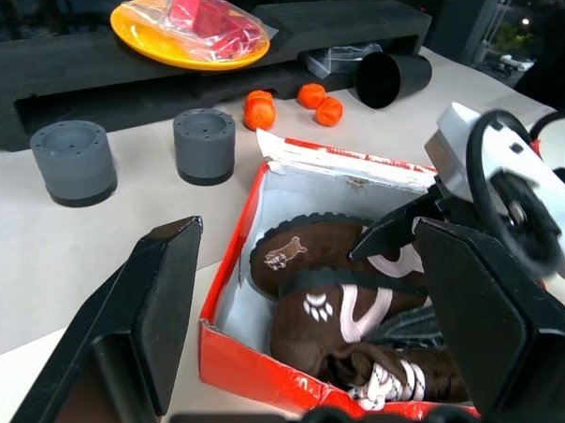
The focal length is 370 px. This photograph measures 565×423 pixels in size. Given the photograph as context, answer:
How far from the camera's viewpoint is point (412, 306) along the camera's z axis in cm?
24.0

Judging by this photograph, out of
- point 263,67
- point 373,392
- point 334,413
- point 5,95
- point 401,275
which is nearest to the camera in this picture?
point 334,413

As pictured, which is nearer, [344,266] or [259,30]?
[344,266]

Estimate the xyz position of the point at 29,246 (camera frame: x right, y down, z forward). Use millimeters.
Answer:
(-220, 30, 315)

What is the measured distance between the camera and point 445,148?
0.187 m

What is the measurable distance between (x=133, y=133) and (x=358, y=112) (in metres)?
0.322

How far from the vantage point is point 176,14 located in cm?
44.4

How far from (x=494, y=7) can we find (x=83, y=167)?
1.320 m

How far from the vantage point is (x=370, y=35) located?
0.551 meters

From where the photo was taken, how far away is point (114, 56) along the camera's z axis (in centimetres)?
42.5

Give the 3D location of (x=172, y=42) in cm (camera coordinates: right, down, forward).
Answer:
(-13.0, -20.1, 43.3)

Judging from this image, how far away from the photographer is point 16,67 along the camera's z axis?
0.382 m

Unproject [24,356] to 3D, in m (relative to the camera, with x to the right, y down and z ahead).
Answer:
(-0.177, 0.100, 0.248)

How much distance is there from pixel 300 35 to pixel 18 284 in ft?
1.400

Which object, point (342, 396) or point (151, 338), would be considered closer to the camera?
point (151, 338)

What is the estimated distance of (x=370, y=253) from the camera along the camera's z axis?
27.0cm

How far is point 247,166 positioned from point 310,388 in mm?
281

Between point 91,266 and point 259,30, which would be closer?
point 91,266

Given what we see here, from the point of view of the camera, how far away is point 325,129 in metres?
0.512

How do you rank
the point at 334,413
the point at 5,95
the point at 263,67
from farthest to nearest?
the point at 263,67, the point at 5,95, the point at 334,413

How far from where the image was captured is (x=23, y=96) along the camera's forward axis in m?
0.372

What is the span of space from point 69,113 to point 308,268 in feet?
1.164

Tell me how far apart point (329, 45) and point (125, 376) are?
0.535 m
